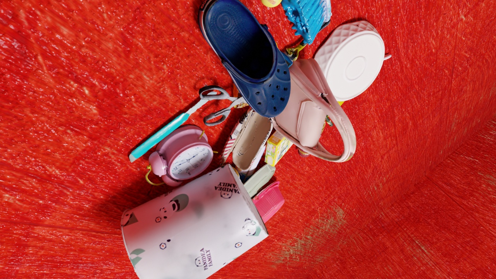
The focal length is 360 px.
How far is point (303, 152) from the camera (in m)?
0.984
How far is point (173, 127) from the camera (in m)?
0.701
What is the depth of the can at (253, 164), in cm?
92.2
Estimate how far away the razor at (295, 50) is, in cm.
74.8
